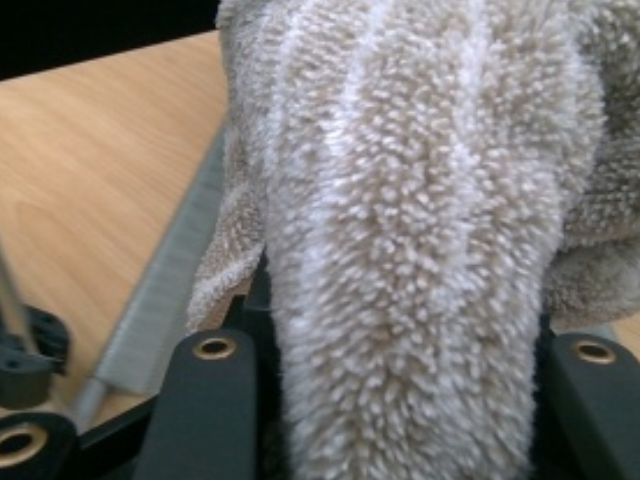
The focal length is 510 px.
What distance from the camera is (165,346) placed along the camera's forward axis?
0.259 meters

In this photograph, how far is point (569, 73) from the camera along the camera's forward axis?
7.0 cm

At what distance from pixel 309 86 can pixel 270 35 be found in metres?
0.013

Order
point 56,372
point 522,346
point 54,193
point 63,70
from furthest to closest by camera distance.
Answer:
point 63,70
point 54,193
point 56,372
point 522,346

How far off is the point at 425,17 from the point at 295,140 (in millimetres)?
25

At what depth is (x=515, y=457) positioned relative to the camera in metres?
0.066

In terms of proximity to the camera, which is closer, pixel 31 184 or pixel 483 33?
pixel 483 33

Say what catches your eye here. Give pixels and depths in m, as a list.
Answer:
- fluffy towel (423,207): 0.065 m

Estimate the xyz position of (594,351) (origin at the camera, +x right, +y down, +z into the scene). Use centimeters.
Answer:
(4.1, 1.6, 7.3)

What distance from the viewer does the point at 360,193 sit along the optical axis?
6.6 centimetres

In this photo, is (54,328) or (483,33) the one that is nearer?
(483,33)

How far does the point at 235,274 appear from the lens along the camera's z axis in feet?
0.318

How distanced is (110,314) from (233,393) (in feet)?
0.763

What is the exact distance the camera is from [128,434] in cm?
7.0

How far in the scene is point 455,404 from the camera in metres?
0.063

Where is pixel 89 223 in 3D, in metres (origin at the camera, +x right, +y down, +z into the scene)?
(-0.149, -0.010, 0.329)

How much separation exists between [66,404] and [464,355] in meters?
0.223

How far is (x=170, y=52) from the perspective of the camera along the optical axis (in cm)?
55.7
